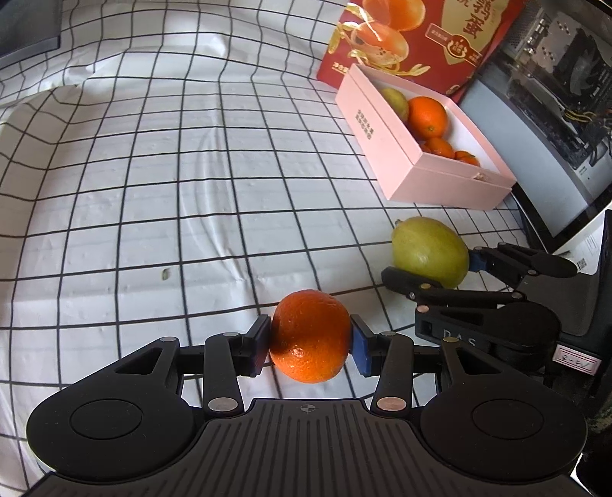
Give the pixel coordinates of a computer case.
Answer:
[554, 76]

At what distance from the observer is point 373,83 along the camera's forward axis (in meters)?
0.348

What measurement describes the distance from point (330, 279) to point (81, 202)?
21.4cm

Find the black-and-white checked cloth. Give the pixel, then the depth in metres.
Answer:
(153, 171), 0.216 metres

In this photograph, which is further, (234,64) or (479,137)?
(479,137)

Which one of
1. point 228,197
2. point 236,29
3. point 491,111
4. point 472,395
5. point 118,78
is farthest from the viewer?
point 491,111

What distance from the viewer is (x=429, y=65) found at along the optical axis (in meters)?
0.338

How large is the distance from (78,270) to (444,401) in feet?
0.712

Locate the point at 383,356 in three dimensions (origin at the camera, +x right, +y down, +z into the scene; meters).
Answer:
(0.029, 0.039, 0.101)

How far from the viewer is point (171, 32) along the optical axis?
0.842ft

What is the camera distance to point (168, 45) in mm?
267

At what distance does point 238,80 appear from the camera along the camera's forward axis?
334 mm

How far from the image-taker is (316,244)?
0.740 ft

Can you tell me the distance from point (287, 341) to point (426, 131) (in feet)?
1.138

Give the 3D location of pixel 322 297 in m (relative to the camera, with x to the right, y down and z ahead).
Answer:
(0.008, 0.021, 0.134)

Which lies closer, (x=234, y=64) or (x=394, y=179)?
(x=394, y=179)

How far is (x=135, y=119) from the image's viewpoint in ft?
0.800

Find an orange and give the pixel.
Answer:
[309,329]

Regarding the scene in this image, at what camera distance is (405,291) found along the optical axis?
193 millimetres

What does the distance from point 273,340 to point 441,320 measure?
0.089m
